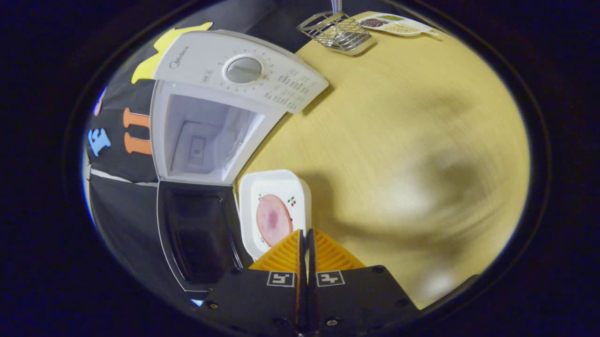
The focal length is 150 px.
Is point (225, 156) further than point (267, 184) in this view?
Yes

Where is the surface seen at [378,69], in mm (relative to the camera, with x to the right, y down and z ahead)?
(110, -165, 141)

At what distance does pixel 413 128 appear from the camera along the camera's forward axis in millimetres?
118

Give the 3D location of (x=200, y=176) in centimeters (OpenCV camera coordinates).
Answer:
(-26.1, 1.4, 32.8)

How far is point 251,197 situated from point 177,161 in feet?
0.823

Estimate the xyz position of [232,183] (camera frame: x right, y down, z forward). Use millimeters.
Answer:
(-192, 36, 391)

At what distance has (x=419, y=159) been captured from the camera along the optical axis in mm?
114

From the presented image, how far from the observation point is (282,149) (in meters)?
0.273

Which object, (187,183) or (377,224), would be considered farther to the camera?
(187,183)

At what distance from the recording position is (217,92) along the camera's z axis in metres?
0.142

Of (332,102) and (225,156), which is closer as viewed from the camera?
(332,102)

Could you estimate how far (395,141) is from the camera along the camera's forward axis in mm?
135

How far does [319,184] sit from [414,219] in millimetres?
134

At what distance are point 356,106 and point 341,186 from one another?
12.1 cm

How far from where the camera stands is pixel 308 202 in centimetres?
14.2

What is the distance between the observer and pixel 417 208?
0.110 m

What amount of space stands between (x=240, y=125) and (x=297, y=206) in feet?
0.843

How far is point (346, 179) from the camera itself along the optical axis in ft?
0.584

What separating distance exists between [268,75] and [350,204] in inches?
7.60

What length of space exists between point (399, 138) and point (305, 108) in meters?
0.165

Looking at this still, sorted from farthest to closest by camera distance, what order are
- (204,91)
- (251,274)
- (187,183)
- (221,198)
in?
(221,198) > (187,183) > (204,91) > (251,274)

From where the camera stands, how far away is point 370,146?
15.7 centimetres

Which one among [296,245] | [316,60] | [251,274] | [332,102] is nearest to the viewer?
[251,274]
